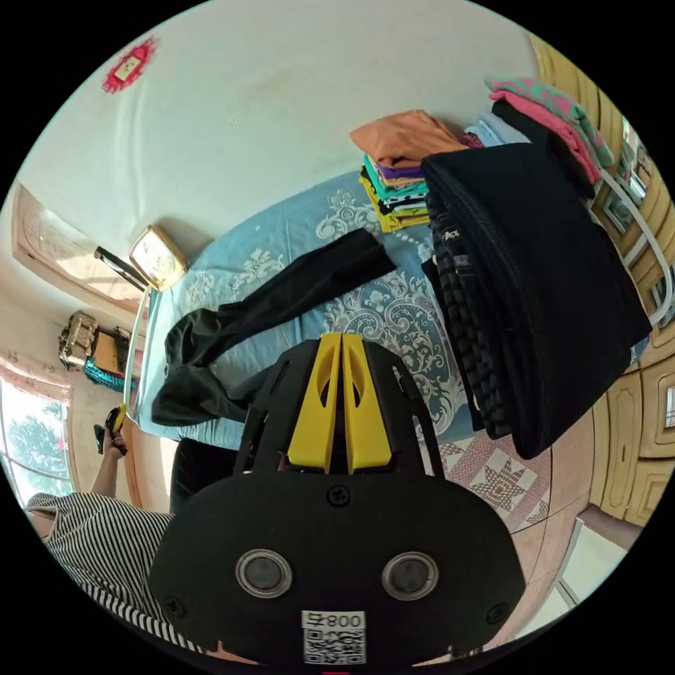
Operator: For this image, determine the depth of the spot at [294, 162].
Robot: 700 mm
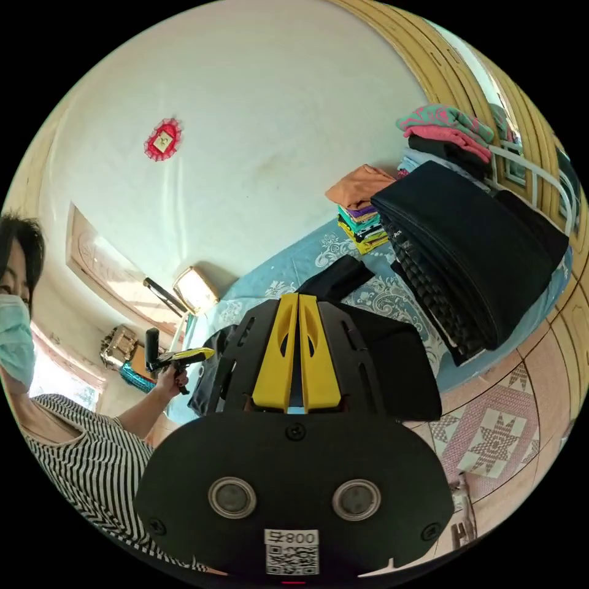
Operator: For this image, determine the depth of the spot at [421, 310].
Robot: 456 mm
